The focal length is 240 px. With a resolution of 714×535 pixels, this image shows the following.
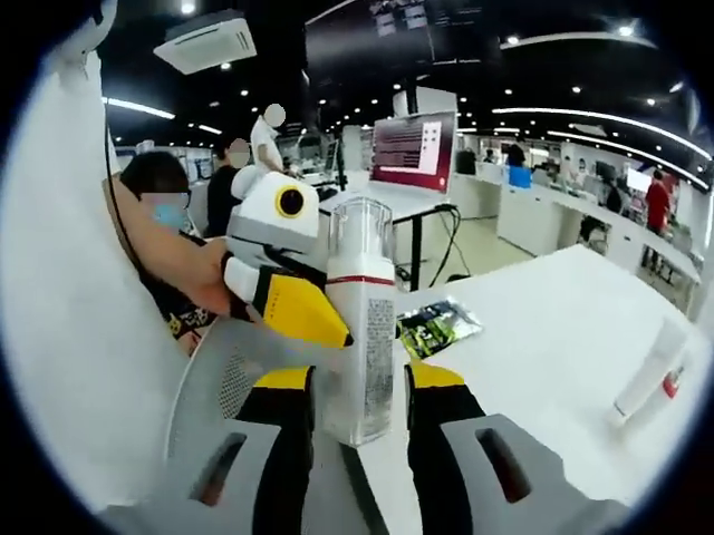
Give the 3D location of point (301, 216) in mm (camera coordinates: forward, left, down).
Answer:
(195, 49, -40)

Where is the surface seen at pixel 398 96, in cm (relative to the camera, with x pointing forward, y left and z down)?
(418.2, -87.1, -365.9)

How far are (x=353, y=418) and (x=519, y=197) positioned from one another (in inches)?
119.78

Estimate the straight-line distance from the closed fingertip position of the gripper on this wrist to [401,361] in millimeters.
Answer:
252

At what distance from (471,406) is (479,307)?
452mm

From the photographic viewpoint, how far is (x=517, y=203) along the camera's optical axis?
233.5cm

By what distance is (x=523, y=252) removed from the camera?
2382 mm

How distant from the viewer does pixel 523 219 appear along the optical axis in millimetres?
2296

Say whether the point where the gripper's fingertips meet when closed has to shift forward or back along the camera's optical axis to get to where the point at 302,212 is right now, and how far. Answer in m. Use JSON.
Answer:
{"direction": "forward", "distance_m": 0.068}

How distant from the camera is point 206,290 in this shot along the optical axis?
18.5 cm

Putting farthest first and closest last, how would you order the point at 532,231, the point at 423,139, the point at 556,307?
1. the point at 532,231
2. the point at 423,139
3. the point at 556,307

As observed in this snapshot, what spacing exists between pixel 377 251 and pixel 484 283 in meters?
0.535

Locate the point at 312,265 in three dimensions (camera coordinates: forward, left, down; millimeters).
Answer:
(186, 37, 2)

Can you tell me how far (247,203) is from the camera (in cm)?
16.8

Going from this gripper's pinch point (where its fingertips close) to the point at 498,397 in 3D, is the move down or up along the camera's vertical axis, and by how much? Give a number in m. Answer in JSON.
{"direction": "down", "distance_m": 0.141}

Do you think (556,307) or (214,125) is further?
(214,125)

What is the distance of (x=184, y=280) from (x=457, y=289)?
53.1cm

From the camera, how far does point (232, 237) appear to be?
0.169 meters

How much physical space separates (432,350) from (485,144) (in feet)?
18.804

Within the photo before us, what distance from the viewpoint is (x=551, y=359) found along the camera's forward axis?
0.960 feet

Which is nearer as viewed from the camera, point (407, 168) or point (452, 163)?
point (452, 163)

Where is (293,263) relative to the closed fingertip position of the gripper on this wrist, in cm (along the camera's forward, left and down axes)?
(5.6, 6.3, -5.5)

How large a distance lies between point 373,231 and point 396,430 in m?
0.268

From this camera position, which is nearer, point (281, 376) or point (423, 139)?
point (281, 376)

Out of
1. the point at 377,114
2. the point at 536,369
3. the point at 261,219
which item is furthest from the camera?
the point at 377,114

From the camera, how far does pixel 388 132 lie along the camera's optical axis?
0.677 m

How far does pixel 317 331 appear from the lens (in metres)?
0.096
